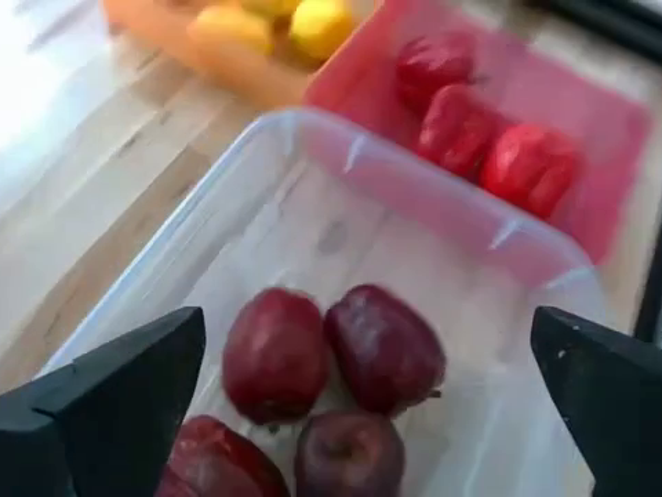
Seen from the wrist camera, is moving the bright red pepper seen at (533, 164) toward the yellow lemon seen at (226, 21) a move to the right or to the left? Left
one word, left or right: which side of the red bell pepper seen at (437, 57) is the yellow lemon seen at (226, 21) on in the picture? Left
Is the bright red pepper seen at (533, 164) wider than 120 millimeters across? No
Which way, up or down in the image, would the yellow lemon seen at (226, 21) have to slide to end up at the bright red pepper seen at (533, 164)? Down
